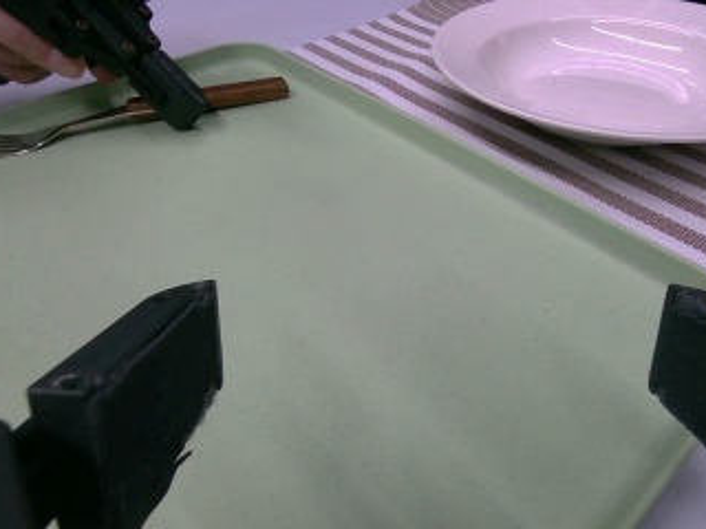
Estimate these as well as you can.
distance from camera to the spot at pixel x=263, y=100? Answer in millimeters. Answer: 317 mm.
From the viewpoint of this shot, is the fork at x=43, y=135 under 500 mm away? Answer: Yes.
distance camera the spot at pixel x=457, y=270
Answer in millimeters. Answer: 194 mm.
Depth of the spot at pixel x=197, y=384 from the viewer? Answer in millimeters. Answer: 77 mm.
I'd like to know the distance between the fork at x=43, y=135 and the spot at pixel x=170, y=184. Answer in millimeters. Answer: 108 mm.
